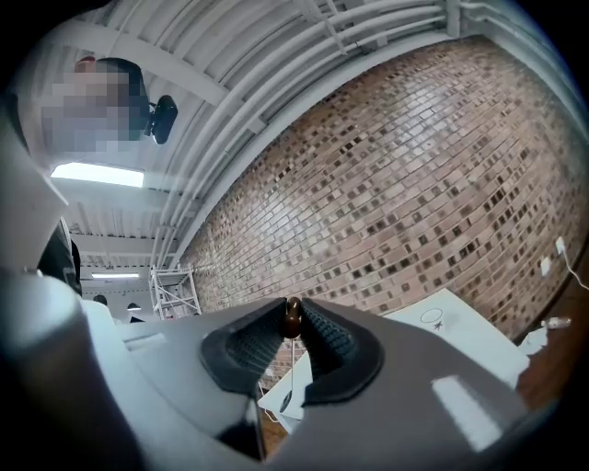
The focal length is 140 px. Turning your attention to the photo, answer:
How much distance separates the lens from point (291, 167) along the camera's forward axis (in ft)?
3.426

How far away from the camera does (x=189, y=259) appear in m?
2.103

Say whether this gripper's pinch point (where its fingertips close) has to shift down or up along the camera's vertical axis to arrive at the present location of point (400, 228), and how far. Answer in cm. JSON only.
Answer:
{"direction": "up", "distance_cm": 7.1}

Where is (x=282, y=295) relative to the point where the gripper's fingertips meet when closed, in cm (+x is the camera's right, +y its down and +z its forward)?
(-9.4, 43.4, 89.7)

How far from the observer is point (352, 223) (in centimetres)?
78.2

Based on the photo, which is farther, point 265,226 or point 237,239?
point 237,239

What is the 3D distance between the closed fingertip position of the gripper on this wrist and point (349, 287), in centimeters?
78.0

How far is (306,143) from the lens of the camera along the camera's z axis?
99.0cm

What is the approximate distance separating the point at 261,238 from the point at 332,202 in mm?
644

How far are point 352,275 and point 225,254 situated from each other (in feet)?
4.269

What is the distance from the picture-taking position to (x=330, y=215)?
2.798ft

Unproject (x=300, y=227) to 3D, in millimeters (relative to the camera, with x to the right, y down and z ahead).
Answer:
(36, -31, 963)

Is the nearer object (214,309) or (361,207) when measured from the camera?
(361,207)

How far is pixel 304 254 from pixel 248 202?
2.490ft

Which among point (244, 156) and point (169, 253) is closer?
point (244, 156)

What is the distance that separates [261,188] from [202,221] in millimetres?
1280

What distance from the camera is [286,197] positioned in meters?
1.043

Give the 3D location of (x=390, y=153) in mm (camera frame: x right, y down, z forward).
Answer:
(569, -472, 670)

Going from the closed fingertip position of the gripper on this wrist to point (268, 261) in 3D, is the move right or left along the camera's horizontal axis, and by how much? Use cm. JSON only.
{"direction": "left", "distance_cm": 21.1}

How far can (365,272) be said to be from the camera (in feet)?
2.360

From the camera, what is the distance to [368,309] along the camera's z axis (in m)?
0.686

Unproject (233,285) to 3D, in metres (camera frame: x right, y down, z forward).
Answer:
(-0.648, 0.561, 1.331)

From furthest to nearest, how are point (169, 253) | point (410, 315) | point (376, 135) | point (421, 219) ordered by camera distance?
point (169, 253) → point (376, 135) → point (421, 219) → point (410, 315)

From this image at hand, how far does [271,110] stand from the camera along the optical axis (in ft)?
4.132

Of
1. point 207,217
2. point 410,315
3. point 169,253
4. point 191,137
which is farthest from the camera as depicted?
point 169,253

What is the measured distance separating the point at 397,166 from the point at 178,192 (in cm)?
250.4

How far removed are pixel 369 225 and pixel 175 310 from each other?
3114 mm
